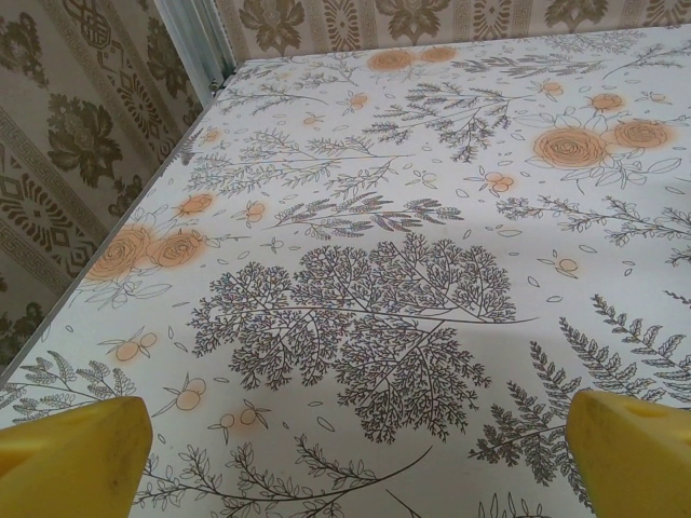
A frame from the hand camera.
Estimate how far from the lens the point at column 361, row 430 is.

16.3 centimeters

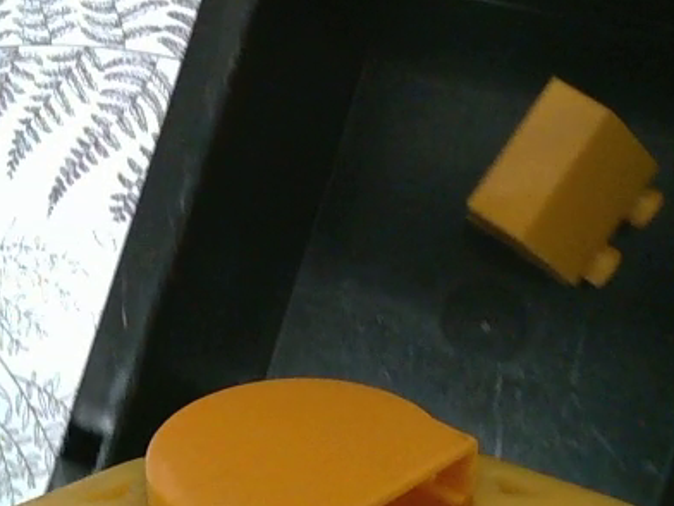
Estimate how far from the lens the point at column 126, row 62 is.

19.2 centimeters

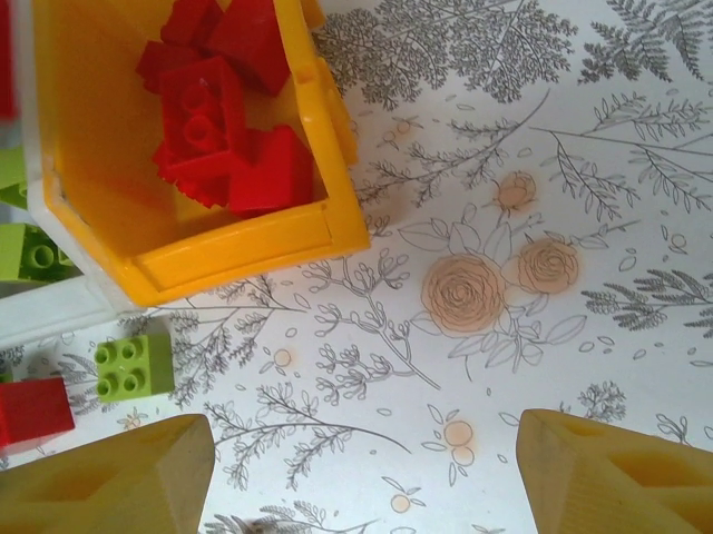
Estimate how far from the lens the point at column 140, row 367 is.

22.2 centimeters

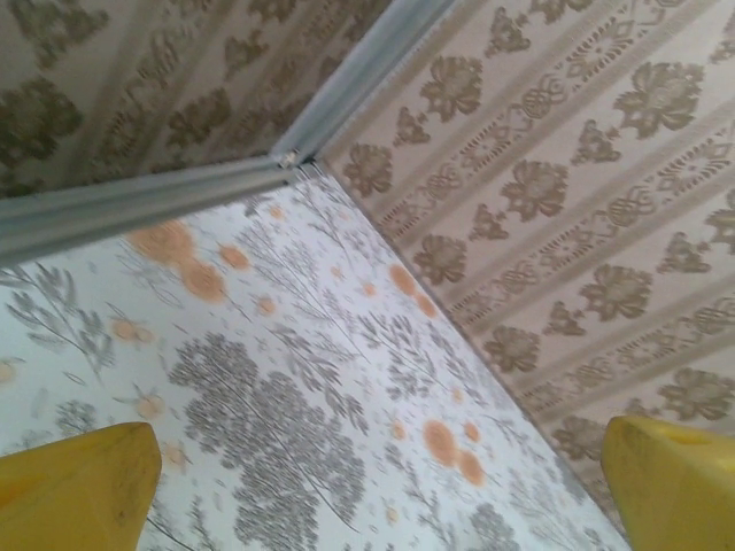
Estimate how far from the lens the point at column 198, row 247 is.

32.7 centimeters

